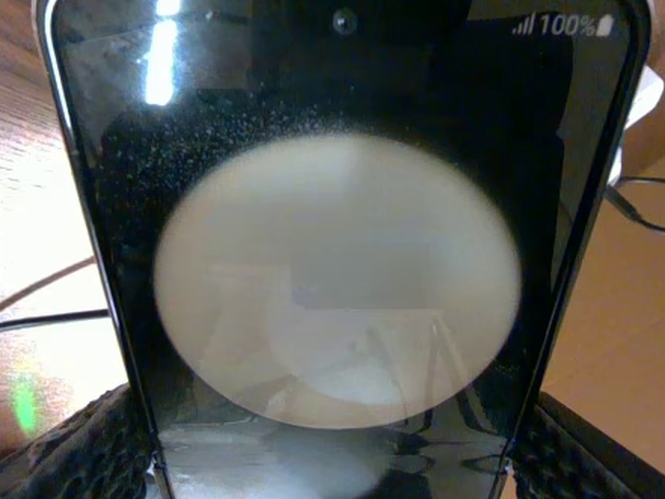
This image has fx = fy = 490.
Q: Compute the depth of the point at 517,65 in camera coordinates. Measure in cm.
A: 5.9 cm.
Q: Out of the point at 11,430 and the point at 374,119, which is closer in?
A: The point at 374,119.
Q: Compute the depth of the point at 148,71 in camera coordinates. Measure in cm.
A: 6.0 cm.
Q: Camera-to-point at 300,169 range in cm?
A: 6.7 cm.
Q: Are the camera and the point at 483,106 separated by more than 3.3 cm? Yes or no?
A: Yes.
